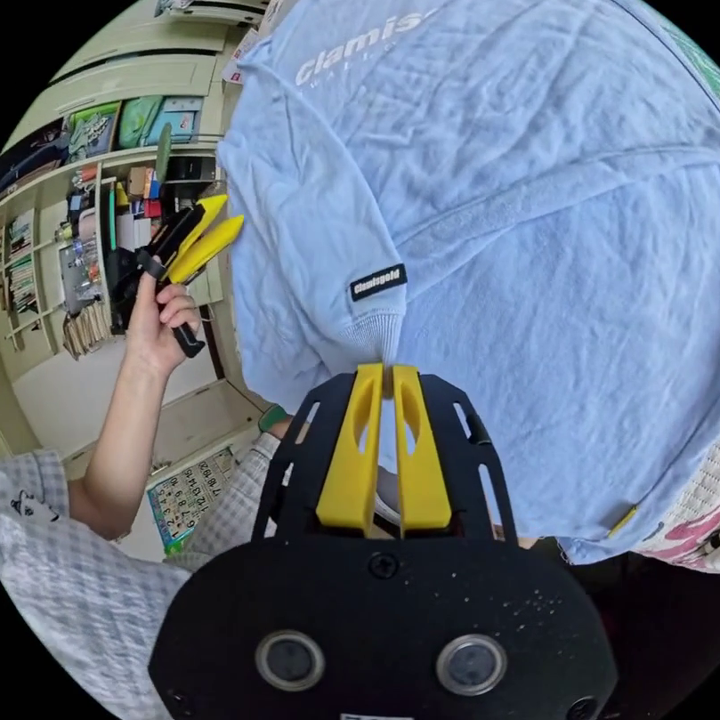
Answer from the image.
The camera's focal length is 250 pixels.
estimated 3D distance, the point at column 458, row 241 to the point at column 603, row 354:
13.2 cm.
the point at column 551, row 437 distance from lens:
15.9 cm.
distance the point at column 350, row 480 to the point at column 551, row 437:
18.5 cm.
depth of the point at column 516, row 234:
13.7 cm.
